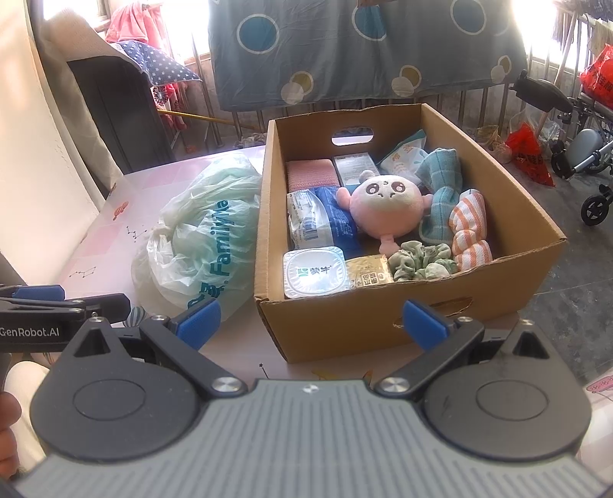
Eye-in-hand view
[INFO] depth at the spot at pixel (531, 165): 115 cm
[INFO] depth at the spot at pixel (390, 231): 35 cm
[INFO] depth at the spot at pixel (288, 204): 40 cm
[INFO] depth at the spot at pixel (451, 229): 34 cm
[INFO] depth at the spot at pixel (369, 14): 103 cm
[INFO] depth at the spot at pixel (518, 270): 21 cm
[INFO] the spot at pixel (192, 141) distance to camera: 161 cm
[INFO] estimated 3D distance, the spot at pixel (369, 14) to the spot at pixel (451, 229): 126 cm
